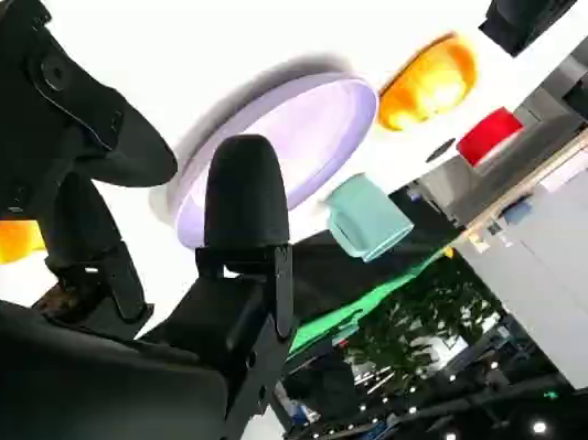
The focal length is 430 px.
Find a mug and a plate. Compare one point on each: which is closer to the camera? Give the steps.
Mug: at (367, 215), depth ≈ 54.2 cm
Plate: at (307, 126), depth ≈ 35.7 cm
Comparison: 35.7 < 54.2
Closer: plate
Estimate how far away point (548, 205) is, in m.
1.916
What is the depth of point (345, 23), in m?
0.268
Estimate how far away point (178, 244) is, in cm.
41.4
